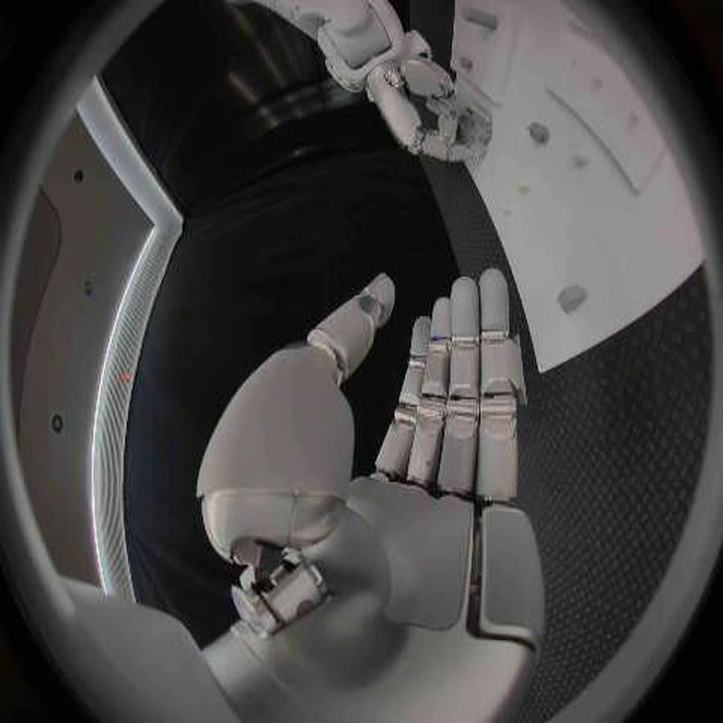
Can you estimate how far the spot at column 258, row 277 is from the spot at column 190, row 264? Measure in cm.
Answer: The distance is about 72.1 cm.
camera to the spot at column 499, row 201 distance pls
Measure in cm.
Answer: Roughly 18.3 cm from the viewpoint.
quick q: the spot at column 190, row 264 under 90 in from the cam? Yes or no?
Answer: yes
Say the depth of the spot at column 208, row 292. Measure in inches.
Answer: About 35.4 in.
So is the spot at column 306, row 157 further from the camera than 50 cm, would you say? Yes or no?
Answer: yes
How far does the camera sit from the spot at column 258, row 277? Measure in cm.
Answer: 86.3 cm, roughly.
